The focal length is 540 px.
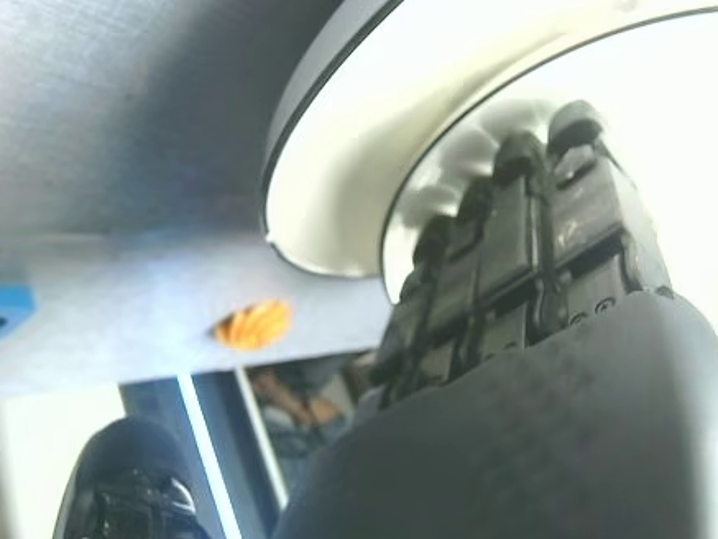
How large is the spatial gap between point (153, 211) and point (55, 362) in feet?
0.396

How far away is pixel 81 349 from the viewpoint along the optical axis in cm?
24.9

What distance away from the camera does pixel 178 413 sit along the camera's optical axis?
0.555 m

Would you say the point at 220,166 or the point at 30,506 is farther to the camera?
the point at 30,506

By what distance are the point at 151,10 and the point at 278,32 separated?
28 millimetres

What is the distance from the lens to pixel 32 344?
8.84 inches

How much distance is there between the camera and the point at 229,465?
1.828 ft

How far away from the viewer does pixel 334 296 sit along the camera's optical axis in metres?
0.322

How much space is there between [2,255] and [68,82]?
0.234 feet

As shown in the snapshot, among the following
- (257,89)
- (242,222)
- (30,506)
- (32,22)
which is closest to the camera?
(32,22)

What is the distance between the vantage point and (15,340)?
8.55 inches

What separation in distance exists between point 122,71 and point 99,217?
5.8cm

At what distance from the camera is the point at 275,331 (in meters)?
0.302

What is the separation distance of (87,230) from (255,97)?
0.068 meters

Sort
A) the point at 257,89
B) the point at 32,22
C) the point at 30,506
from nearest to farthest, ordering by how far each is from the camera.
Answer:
the point at 32,22, the point at 257,89, the point at 30,506

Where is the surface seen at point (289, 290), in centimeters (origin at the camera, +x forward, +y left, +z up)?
(28.4, 3.6, -1.1)

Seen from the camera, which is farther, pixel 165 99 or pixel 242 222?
pixel 242 222

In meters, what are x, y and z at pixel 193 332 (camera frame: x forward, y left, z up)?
(0.286, 0.086, -0.033)

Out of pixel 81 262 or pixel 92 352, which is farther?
pixel 92 352

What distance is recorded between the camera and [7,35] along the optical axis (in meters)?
0.105

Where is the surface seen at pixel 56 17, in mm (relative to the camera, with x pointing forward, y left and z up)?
(105, 56, 46)

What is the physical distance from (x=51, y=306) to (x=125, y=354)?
3.05 inches

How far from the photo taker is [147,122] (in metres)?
0.139
